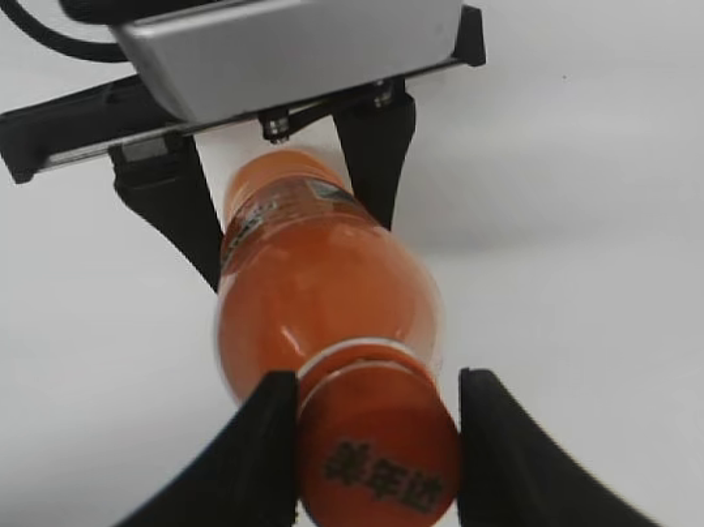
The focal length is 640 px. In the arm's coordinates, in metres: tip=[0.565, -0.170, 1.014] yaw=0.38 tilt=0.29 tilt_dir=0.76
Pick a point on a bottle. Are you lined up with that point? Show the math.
Bottle: at (327, 300)
Spot straight below the gripper: (380, 423)
Gap right in the picture ~ -0.005 m
Gap up in the picture ~ 0.019 m
Picture right, in the arm's axes = (cos(yaw), sin(yaw)) = (cos(0.38), sin(0.38)) = (0.929, 0.371)
Picture up, in the arm's axes = (-sin(yaw), cos(yaw)) = (-0.371, 0.929)
Move = gap right * picture right + gap up * picture up = -0.005 * (0.929, 0.371) + 0.019 * (-0.371, 0.929) = (-0.012, 0.016) m
New position = tip + move = (0.565, -0.170) + (-0.012, 0.016) = (0.553, -0.154) m
Length of the move = sqrt((-0.012)**2 + 0.016**2) = 0.02000 m
Lined up (within 0.02 m)? 0.02000 >= 0.02, so no
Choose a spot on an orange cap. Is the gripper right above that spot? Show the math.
Orange cap: at (379, 462)
Spot straight below the gripper: (380, 423)
Gap right in the picture ~ -0.005 m
Gap up in the picture ~ 0.005 m, ignoring height (the point only appears below the landing spot because of the viewpoint)
Picture right, in the arm's axes = (cos(yaw), sin(yaw)) = (cos(0.38), sin(0.38)) = (0.929, 0.371)
Picture up, in the arm's axes = (-sin(yaw), cos(yaw)) = (-0.371, 0.929)
Move = gap right * picture right + gap up * picture up = -0.005 * (0.929, 0.371) + 0.005 * (-0.371, 0.929) = (-0.007, 0.003) m
New position = tip + move = (0.565, -0.170) + (-0.007, 0.003) = (0.558, -0.167) m
Length of the move = sqrt((-0.007)**2 + 0.003**2) = 0.008 m
Lined up (within 0.02 m)? 0.008 < 0.02, so yes
